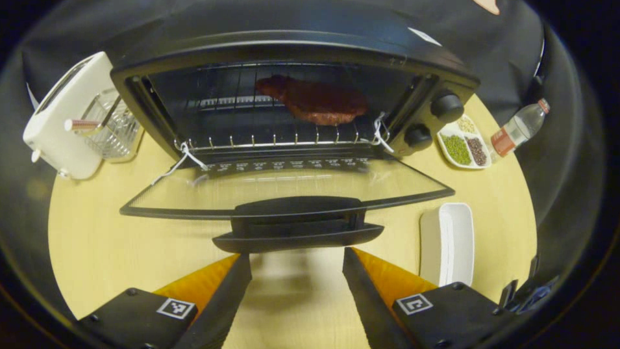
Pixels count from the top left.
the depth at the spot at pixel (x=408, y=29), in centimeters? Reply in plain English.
From where the picture was taken, the spot at pixel (x=408, y=29) is about 13.8 cm away.
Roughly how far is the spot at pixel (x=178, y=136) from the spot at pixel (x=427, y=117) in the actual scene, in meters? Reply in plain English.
Straight-line distance, the spot at pixel (x=178, y=136) to the spot at pixel (x=427, y=117): 0.288 m.
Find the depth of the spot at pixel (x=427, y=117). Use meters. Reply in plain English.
The spot at pixel (x=427, y=117) sits 0.207 m from the camera.
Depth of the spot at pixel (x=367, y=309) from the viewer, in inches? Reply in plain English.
Measured from the camera, the spot at pixel (x=367, y=309) is 3.5 in away.
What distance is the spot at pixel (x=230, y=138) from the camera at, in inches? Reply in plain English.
Along the camera's viewing axis, the spot at pixel (x=230, y=138) is 9.2 in out.
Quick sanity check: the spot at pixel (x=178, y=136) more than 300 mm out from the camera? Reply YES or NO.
NO
